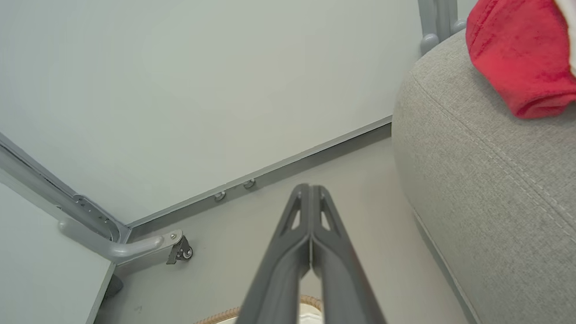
### What is the distance between the camera and the point at x=1, y=176?
58.9 centimetres.

### Which is farther away in this picture, the point at x=509, y=88 or the point at x=182, y=76?
The point at x=182, y=76.

### Depth estimate for the point at x=176, y=130, please.
68.2 centimetres.

### What's the depth to the point at x=1, y=102?
60.4 centimetres.

### How much distance separates the camera from the point at x=37, y=280?
57.7 centimetres.

### What's the range from the camera to the point at x=40, y=179?
69.5 centimetres.

### Work out how far the point at x=37, y=280 is from the point at x=509, y=88.
82.7 centimetres.

